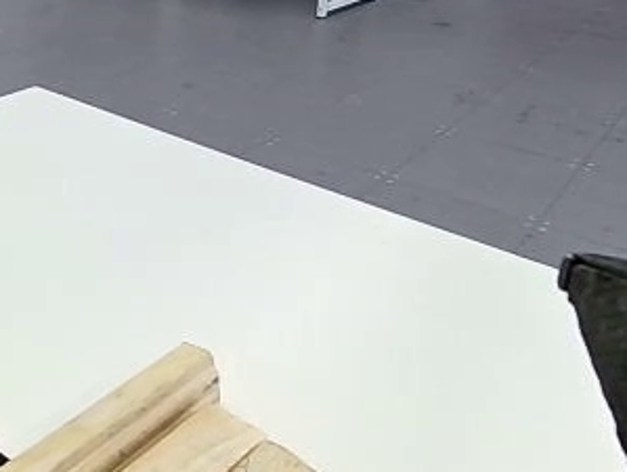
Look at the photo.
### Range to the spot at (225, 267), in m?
I'd say 0.430 meters.

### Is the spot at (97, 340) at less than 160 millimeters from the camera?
No

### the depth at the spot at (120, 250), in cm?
I'd say 44.2 centimeters.

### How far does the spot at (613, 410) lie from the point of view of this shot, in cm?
I'd say 9.0 centimeters.

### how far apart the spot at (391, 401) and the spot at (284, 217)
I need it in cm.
Roughly 19.3 centimeters.

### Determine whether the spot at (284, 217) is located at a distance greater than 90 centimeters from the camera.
No

